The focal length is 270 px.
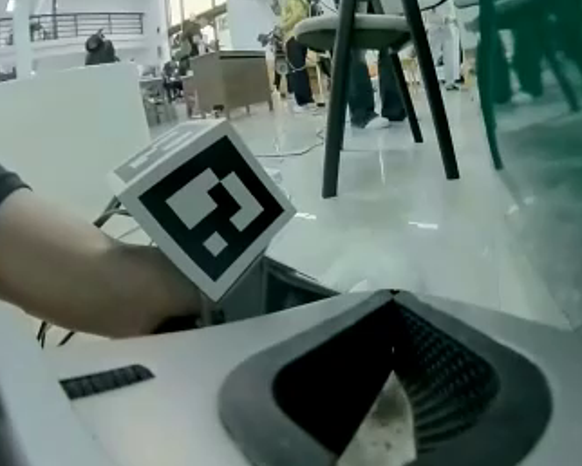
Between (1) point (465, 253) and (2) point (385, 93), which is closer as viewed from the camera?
(1) point (465, 253)

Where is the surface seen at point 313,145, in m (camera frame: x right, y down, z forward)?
(0.091, -0.398, 1.228)

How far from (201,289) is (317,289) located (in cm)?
8.3

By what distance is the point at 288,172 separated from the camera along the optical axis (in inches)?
37.49

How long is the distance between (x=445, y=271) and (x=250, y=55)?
3270 mm

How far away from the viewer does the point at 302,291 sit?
0.181 meters

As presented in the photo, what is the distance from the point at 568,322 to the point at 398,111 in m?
1.432

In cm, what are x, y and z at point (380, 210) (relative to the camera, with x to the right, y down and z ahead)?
(19.4, -4.6, 58.7)

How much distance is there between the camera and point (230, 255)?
13.5cm

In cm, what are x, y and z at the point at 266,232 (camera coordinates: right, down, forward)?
(-1.2, 0.0, 14.7)

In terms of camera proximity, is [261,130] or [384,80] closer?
[384,80]

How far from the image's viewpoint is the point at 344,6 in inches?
17.79

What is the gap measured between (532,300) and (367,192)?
1.538 ft

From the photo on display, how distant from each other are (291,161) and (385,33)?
627mm

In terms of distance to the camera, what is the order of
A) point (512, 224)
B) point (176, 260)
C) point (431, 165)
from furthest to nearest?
point (431, 165) → point (512, 224) → point (176, 260)

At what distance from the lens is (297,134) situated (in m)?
1.537

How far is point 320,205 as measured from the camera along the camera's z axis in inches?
26.79

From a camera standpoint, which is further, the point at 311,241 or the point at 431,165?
the point at 431,165

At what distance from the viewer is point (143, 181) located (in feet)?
0.375

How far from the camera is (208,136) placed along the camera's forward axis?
0.128 metres

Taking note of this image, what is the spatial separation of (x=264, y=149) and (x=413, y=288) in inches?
44.67

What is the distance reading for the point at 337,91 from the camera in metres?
0.559

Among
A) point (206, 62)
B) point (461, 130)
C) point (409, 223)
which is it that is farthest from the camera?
point (206, 62)
